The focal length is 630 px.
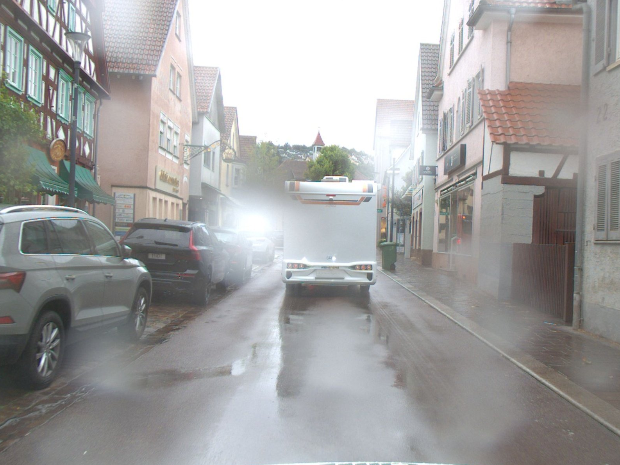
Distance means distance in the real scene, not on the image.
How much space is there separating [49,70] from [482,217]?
1291cm

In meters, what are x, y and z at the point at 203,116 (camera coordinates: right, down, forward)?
(-6.19, -6.45, 36.97)

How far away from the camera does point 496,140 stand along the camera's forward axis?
1483 cm

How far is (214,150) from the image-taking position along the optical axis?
40.4 m

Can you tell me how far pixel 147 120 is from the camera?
1064 inches

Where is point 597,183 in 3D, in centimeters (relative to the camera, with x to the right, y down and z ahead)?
(450, -73, 967)

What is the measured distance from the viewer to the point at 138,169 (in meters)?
27.0

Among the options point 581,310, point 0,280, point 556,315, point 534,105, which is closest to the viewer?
point 0,280

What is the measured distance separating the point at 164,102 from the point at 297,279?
57.1ft

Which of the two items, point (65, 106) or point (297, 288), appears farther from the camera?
point (65, 106)

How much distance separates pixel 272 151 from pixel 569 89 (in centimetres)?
2366

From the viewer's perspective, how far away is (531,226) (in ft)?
48.9

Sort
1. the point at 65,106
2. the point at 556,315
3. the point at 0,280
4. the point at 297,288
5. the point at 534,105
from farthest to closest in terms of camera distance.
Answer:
the point at 65,106 > the point at 534,105 > the point at 297,288 > the point at 556,315 > the point at 0,280

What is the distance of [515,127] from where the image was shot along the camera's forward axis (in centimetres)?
1518

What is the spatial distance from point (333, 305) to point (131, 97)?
16.6 m

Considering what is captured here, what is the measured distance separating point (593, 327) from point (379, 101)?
65278 millimetres

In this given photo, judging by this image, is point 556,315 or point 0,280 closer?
point 0,280

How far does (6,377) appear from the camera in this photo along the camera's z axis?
16.9 ft

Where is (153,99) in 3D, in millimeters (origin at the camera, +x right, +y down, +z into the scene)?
(-6689, -5413, 27232)

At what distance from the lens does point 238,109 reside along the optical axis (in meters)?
49.1

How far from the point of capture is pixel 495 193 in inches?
623

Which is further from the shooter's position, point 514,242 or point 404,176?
point 404,176

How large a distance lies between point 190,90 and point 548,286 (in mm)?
26618
